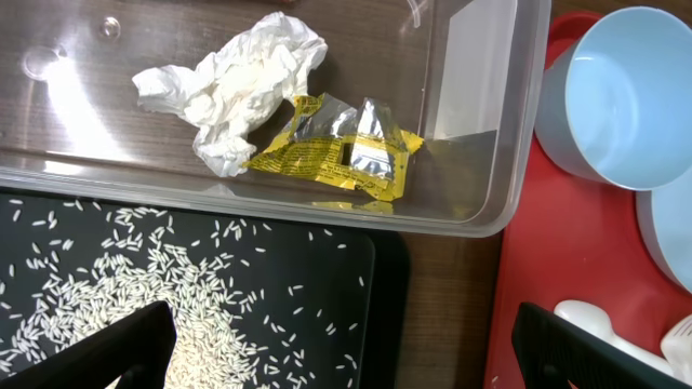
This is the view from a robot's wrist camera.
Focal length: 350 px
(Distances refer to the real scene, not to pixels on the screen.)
As the crow flies, point (327, 171) to point (111, 217) is 13.1 centimetres.
Along the camera's viewing axis, point (403, 93) is 24.3 centimetres out.
Along the camera's viewing axis, point (21, 308) is 19.8 centimetres out.
Point (353, 164) is at a depth of 18.6 centimetres.
The distance between the lens and point (327, 171) is 21.3 centimetres.
The distance from the camera to point (186, 235) exceeds that to point (135, 360) by 13.7 centimetres.
The camera is separated from point (111, 217) by 20.7 centimetres.
